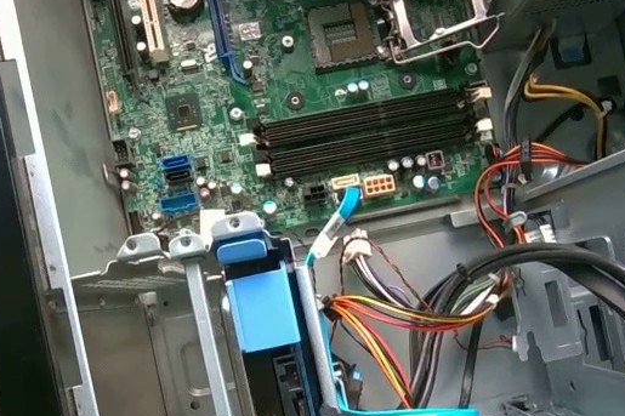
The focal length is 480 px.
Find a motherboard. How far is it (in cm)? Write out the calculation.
Pixel: (259, 98)
Endpoints: (104, 108), (484, 108)
Size in the image = 484 - 104 = 380 px
Physical size ≈ 23.9 cm
Distance from the camera = focal length * physical size / size in the image = 480 * 23.9 / 380 = 30.2 cm
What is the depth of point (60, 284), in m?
0.153
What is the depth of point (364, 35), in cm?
31.2
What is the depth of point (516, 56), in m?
0.328
